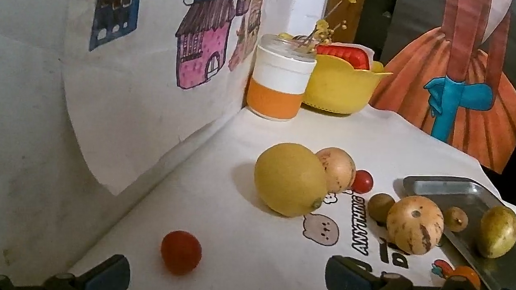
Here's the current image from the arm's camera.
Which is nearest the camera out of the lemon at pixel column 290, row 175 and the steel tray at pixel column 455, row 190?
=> The lemon is closer.
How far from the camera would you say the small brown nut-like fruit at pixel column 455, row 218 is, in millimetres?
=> The depth is 257 millimetres.
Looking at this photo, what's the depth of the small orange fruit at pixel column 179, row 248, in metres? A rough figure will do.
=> 0.17 metres, roughly.
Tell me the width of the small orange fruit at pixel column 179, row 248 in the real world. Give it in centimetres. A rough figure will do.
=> Approximately 2 centimetres.
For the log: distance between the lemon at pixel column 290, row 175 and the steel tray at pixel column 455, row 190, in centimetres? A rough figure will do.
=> Approximately 30 centimetres.
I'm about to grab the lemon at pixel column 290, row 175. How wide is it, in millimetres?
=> 54 millimetres
